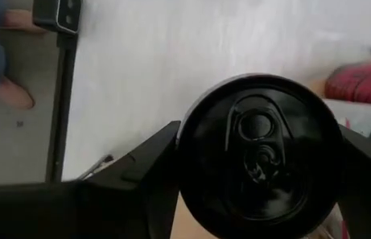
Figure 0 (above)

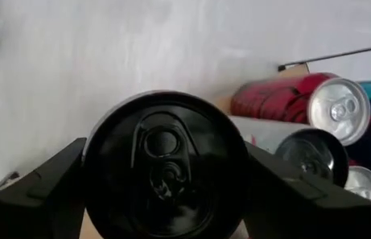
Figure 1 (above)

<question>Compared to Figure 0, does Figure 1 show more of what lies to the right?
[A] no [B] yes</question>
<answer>B</answer>
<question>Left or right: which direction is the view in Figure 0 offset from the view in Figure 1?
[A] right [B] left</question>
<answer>B</answer>
